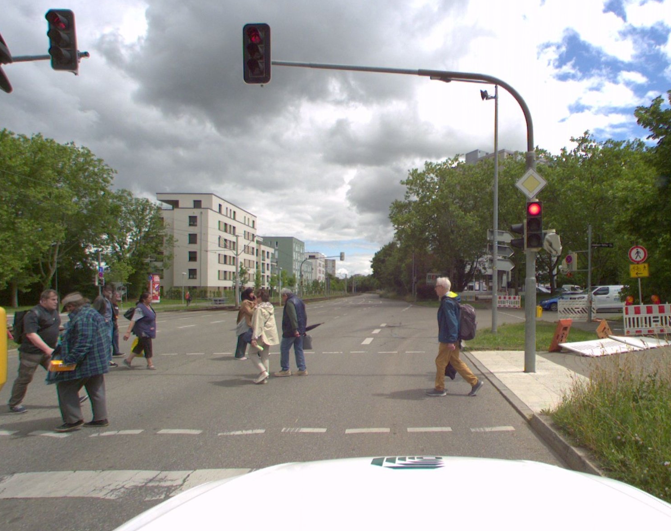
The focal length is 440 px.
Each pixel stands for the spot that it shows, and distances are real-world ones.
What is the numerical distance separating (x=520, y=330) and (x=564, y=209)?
22654mm

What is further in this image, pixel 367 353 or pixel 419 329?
pixel 419 329

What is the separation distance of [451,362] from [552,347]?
4.82m

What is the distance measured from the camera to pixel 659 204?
14523mm

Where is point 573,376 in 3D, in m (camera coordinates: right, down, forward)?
(2.44, 1.12, 4.09)

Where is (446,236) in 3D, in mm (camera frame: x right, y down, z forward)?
(11729, -2935, 44193)

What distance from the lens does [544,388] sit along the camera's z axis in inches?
237

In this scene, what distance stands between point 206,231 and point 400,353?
6970 cm

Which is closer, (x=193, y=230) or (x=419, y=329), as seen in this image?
(x=419, y=329)

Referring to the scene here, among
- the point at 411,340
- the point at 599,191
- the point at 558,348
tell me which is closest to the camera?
the point at 558,348

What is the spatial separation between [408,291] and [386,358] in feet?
173

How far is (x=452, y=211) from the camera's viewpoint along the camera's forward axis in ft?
133

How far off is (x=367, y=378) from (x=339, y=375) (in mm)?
585

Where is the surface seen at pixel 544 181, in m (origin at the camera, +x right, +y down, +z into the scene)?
(3.79, -1.50, 7.45)

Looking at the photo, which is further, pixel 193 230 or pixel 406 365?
pixel 193 230

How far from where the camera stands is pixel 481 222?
42207 mm

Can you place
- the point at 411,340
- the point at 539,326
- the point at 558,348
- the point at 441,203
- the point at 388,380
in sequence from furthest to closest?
the point at 441,203 > the point at 539,326 > the point at 411,340 > the point at 558,348 > the point at 388,380

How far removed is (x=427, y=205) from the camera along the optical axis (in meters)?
42.5

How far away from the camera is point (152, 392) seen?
23.6ft

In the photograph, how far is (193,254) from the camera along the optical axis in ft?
251

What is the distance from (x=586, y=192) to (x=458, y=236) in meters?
12.9

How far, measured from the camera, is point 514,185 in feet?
24.0

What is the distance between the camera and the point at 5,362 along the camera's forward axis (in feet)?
6.29
